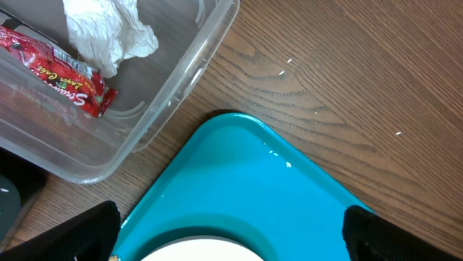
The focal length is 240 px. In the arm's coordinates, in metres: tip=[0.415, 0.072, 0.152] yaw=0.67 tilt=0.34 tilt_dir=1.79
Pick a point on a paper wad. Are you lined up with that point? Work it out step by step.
Paper wad: pixel (109, 32)
Where the gripper would land: (208, 141)
Offset right in the picture ~ -0.077 m
Offset up in the picture ~ 0.095 m
Picture right, in the arm's axes = (cos(yaw), sin(yaw)) = (cos(0.67), sin(0.67)) = (0.784, 0.621)
Picture up, in the arm's axes = (-sin(yaw), cos(yaw)) = (-0.621, 0.784)
Move = offset right * picture right + offset up * picture up = -0.077 * (0.784, 0.621) + 0.095 * (-0.621, 0.784) = (-0.119, 0.027) m
Goal = tip + move = (0.415, 0.072) + (-0.119, 0.027) = (0.296, 0.099) m
Distance to move = sqrt((-0.119)**2 + 0.027**2) = 0.122 m
Lined up (within 0.02 m)? 0.122 >= 0.02, so no
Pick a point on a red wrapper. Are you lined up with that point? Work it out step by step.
Red wrapper: pixel (58, 69)
Where the gripper would land: (208, 141)
Offset right in the picture ~ -0.122 m
Offset up in the picture ~ 0.068 m
Picture right, in the arm's axes = (cos(yaw), sin(yaw)) = (cos(0.67), sin(0.67)) = (0.784, 0.621)
Picture up, in the arm's axes = (-sin(yaw), cos(yaw)) = (-0.621, 0.784)
Move = offset right * picture right + offset up * picture up = -0.122 * (0.784, 0.621) + 0.068 * (-0.621, 0.784) = (-0.138, -0.022) m
Goal = tip + move = (0.415, 0.072) + (-0.138, -0.022) = (0.277, 0.050) m
Distance to move = sqrt((-0.138)**2 + (-0.022)**2) = 0.140 m
Lined up (within 0.02 m)? 0.140 >= 0.02, so no
